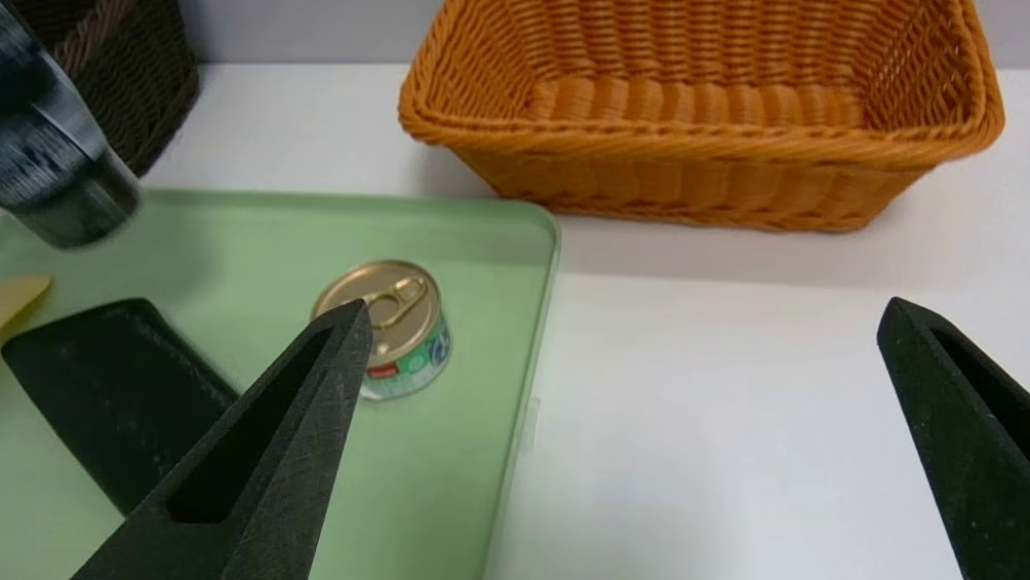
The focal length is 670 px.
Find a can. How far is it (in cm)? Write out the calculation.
Pixel: (393, 284)
Opposite edges: (355, 268), (427, 384)
Apparent span = sqrt((427 - 355)^2 + (384 - 268)^2) = 137 px
True span: about 7.2 cm
Depth = focal length * true span / apparent span = 670 * 7.2 / 137 = 35.2 cm
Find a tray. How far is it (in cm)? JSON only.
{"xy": [229, 256], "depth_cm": 41.6}
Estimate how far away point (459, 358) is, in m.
0.35
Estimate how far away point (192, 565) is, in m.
0.07
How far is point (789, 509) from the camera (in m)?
0.29
